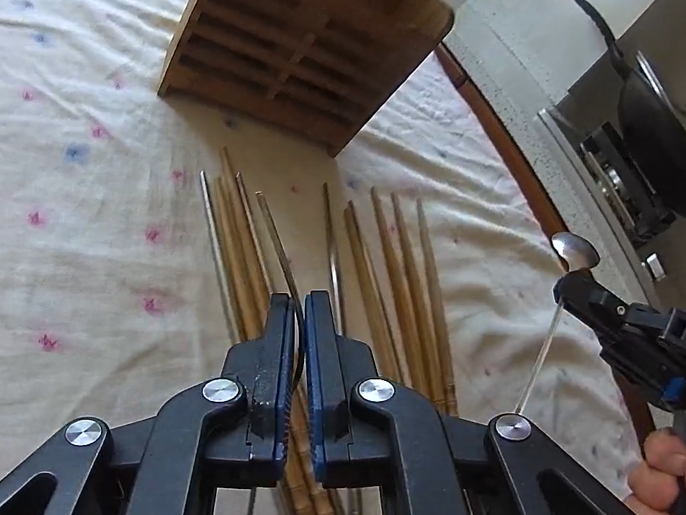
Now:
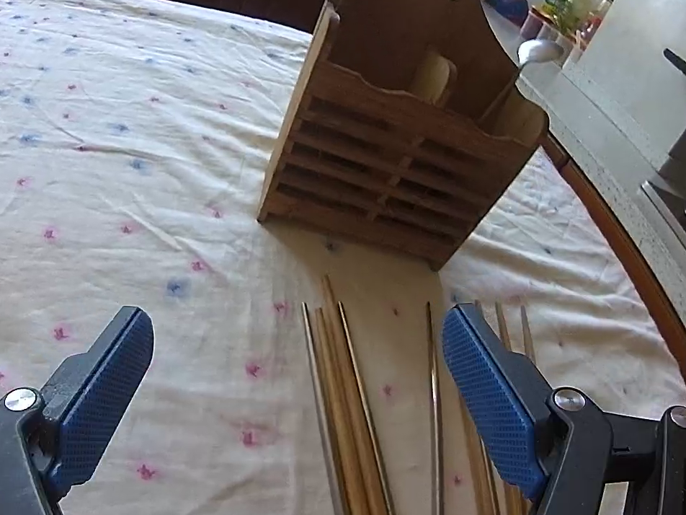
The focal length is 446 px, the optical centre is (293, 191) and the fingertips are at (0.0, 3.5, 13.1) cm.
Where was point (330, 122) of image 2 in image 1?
out of view
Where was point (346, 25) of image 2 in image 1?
out of view
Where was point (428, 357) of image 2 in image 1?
[326, 235]
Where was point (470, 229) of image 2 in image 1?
[367, 115]
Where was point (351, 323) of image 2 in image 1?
[249, 194]
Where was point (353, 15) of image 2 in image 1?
out of view
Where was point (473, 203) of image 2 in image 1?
[373, 88]
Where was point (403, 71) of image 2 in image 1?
out of view
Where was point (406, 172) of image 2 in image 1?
[309, 49]
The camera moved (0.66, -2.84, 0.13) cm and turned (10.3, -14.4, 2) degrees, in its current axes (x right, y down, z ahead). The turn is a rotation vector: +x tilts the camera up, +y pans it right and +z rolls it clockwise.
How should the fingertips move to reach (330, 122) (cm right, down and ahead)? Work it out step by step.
Match in image 1: out of view, so can't triangulate
Estimated depth ≈ 24.3 cm
Right of the camera = (x - centre x) × depth / focal length = (330 - 293) × 24.3 / 446 = 2.0 cm
Down from the camera = (y - centre y) × depth / focal length = (122 - 191) × 24.3 / 446 = -3.8 cm
From the fingertips = (right, down, depth) - fingertips = (2.0, -3.8, 24.3) - (0.0, 3.5, 13.1) = (2.0, -7.3, 11.2) cm
Would the fingertips close on that exact spot? no
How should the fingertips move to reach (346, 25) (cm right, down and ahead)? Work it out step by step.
Match in image 1: out of view, so can't triangulate
Estimated depth ≈ 26.2 cm
Right of the camera ≈ 3.3 cm
Down from the camera ≈ -10.3 cm
From the fingertips = (right, down, depth) - fingertips = (3.3, -10.3, 26.2) - (0.0, 3.5, 13.1) = (3.3, -13.8, 13.1) cm
Would the fingertips close on that exact spot? no
